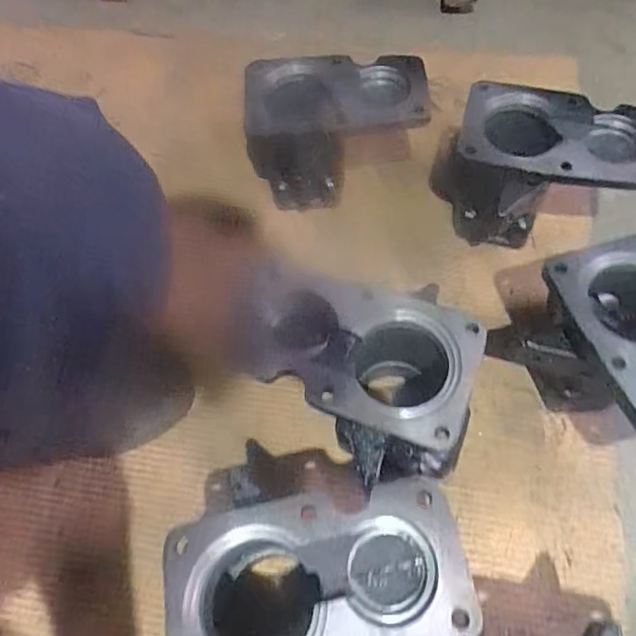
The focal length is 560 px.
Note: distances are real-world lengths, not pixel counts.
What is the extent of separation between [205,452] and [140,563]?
4.14 inches

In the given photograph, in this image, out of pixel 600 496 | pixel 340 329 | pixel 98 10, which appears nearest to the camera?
pixel 340 329

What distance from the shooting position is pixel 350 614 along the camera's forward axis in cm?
35.1

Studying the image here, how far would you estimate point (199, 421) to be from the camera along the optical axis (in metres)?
0.538

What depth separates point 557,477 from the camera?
49.5 centimetres

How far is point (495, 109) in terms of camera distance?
0.535m

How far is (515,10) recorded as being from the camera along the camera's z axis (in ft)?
2.442

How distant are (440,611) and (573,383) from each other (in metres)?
0.227

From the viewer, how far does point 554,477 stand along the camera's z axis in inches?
19.50

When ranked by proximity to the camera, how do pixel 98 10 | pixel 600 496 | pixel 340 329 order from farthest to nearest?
1. pixel 98 10
2. pixel 600 496
3. pixel 340 329

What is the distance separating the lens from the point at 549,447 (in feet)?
1.665

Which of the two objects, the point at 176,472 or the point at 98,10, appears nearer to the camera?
the point at 176,472

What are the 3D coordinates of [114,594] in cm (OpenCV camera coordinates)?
(-17.1, 23.1, 48.2)

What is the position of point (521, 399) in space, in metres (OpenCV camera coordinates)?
(0.193, 0.076, 0.530)

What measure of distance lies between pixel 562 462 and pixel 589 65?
0.555 metres

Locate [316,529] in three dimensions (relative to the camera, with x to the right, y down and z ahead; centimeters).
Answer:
(-0.1, 13.6, 37.0)

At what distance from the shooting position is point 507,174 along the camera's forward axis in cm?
51.3

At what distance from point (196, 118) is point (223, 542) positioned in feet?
2.154

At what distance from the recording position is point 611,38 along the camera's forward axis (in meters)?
0.737

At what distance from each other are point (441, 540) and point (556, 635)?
16.3 centimetres

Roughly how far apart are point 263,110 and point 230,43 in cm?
30.0

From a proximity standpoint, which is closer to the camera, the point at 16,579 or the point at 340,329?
the point at 340,329

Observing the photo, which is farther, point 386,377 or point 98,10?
point 98,10
